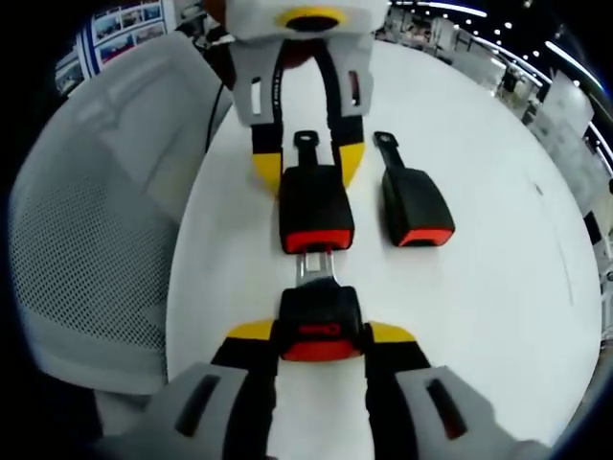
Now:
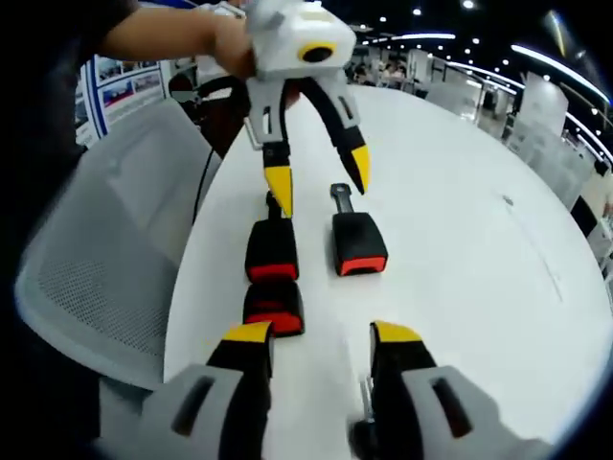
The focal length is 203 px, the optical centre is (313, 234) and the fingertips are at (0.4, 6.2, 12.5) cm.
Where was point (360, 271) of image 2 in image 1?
[420, 243]
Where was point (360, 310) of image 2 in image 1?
[417, 290]
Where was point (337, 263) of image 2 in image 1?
[396, 231]
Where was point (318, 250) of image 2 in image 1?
[369, 212]
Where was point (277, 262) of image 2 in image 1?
[322, 226]
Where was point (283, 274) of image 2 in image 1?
[331, 242]
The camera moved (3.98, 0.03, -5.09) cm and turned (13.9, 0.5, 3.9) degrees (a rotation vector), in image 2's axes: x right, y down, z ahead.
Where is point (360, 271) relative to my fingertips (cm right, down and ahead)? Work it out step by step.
Match in image 1: (420, 243)
Lens distortion: too large to triangulate
Depth ≈ 19.4 cm
Right of the camera ≈ 4.7 cm
Down from the camera ≈ 3.7 cm
Offset = (right, down, depth) − fingertips = (4.7, 3.7, 19.4) − (0.4, 6.2, 12.5) = (4.3, -2.5, 6.9) cm
Would the fingertips close on that exact spot? no
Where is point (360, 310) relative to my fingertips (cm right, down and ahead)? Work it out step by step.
Match in image 1: (417, 290)
Lens distortion: too large to triangulate
Depth ≈ 17.4 cm
Right of the camera ≈ 4.4 cm
Down from the camera ≈ 7.0 cm
Offset = (right, down, depth) − fingertips = (4.4, 7.0, 17.4) − (0.4, 6.2, 12.5) = (4.0, 0.8, 4.9) cm
Would the fingertips close on that exact spot? no
